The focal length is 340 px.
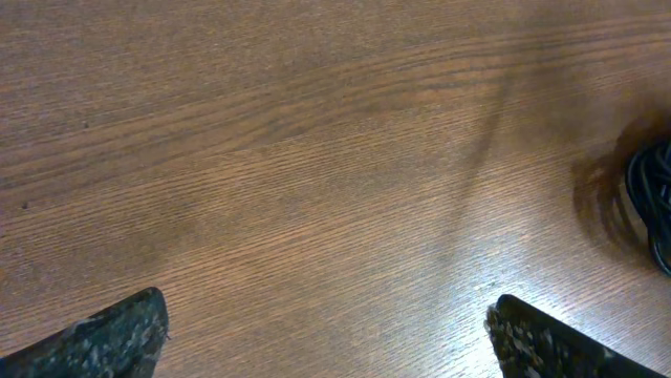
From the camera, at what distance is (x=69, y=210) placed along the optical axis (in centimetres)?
17.9

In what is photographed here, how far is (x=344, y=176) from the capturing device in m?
0.22

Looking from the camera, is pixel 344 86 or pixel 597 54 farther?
pixel 597 54

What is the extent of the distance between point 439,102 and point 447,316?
146 millimetres

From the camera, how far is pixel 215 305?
185mm

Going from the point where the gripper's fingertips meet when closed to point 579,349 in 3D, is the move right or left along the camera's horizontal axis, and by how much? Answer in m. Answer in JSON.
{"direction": "right", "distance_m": 0.048}

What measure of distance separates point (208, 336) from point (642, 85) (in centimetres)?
39.5

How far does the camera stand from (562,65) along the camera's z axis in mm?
281

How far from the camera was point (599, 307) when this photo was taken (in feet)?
0.78

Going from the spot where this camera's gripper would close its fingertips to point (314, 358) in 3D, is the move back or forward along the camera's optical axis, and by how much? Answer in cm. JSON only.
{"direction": "forward", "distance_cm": 9.5}

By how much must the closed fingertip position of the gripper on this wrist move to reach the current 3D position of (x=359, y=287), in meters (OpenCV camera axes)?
(0.014, 0.025, 0.109)

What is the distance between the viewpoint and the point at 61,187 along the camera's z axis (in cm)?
18.0

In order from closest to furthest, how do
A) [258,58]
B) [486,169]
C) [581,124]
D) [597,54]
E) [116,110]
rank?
[116,110] < [258,58] < [486,169] < [581,124] < [597,54]

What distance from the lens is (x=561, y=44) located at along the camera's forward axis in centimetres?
28.5

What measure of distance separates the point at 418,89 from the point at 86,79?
0.689 ft

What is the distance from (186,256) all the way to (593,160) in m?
0.30

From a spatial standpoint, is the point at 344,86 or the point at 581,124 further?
the point at 581,124

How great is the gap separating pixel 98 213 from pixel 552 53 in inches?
13.68

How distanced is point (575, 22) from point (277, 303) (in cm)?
33.7

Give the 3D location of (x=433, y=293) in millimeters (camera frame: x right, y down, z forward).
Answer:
(61, 65, 214)

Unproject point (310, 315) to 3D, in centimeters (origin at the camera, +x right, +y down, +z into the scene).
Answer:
(-1.5, 7.2, 19.5)

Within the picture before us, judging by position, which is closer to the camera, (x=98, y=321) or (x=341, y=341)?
(x=98, y=321)

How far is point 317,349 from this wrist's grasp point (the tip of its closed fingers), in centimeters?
11.2

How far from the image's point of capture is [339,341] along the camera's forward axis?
0.20m

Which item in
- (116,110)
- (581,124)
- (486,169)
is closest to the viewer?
(116,110)

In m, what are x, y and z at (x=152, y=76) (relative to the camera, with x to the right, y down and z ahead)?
(-0.111, -0.069, 0.204)

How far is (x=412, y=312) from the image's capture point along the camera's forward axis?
0.21m
